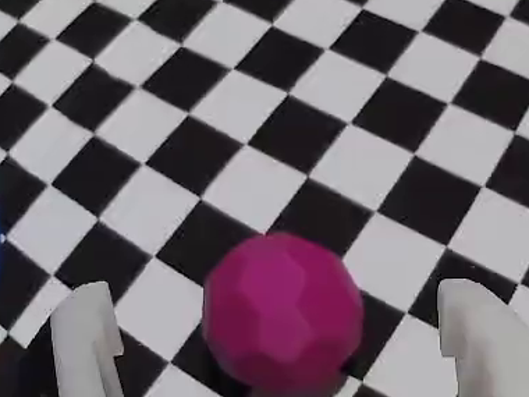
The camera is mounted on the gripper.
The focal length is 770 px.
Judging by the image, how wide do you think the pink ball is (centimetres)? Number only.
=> 3.3
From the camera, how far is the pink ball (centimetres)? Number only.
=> 14.3
